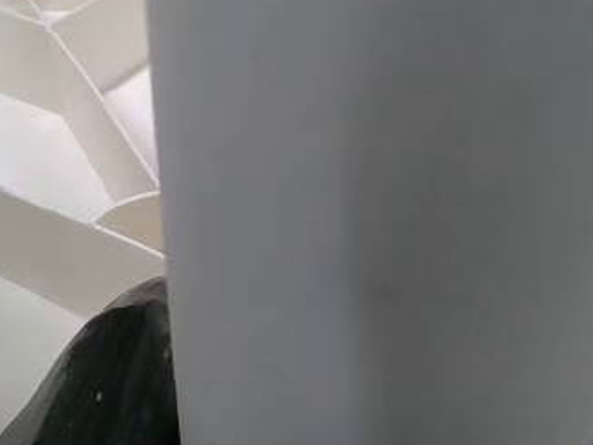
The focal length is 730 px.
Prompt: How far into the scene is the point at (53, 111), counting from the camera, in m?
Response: Somewhere near 0.222 m.

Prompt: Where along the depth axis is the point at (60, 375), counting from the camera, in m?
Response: The camera is 0.066 m from the point at (60, 375).

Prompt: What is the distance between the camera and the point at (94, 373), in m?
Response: Roughly 0.064 m from the viewpoint.

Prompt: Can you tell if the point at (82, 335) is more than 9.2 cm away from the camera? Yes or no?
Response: No

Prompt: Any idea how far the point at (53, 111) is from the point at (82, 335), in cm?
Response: approx 16.7 cm

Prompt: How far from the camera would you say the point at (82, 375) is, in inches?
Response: Close to 2.5 in.

